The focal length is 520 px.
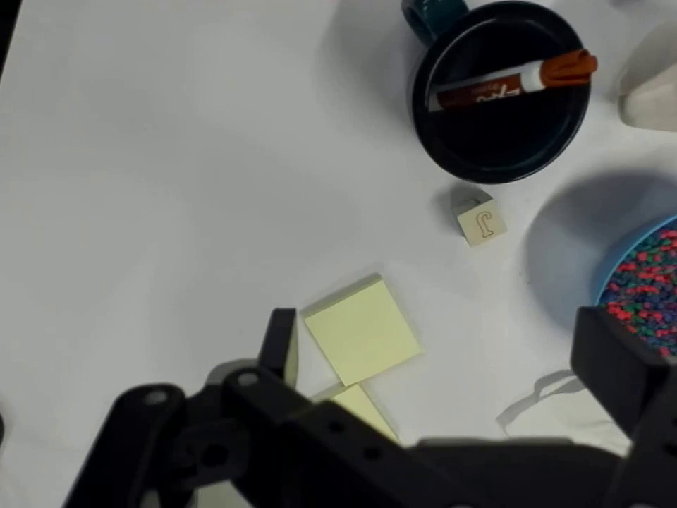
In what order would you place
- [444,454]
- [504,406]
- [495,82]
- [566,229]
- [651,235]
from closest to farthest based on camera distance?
[444,454] → [495,82] → [651,235] → [566,229] → [504,406]

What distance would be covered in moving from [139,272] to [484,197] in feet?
0.965

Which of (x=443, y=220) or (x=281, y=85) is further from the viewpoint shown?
(x=443, y=220)

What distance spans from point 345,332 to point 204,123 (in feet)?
0.676

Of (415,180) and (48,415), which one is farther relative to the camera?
(48,415)

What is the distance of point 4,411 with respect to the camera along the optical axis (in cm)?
50.2

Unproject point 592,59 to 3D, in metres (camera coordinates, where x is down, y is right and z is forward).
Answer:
(-0.103, 0.135, 0.275)

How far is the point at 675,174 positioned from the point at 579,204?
0.246ft

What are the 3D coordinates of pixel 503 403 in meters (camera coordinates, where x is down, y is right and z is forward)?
(0.139, 0.154, 0.479)

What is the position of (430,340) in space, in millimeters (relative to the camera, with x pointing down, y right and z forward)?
(77, 82, 458)

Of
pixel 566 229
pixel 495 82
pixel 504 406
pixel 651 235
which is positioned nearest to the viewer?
pixel 495 82

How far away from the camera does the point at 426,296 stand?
1.456 ft

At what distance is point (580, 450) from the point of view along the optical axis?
0.309 feet

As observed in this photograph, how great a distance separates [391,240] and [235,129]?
152mm

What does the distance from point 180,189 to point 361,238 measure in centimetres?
15.3

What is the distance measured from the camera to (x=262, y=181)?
0.418m

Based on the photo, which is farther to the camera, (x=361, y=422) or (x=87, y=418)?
(x=87, y=418)

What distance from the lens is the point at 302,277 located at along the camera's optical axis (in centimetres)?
44.2

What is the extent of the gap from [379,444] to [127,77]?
1.278 feet

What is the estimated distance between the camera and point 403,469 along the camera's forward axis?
0.080 metres

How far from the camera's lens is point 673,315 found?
40.4cm

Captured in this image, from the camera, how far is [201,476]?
114 mm

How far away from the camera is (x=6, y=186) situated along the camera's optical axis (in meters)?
0.429
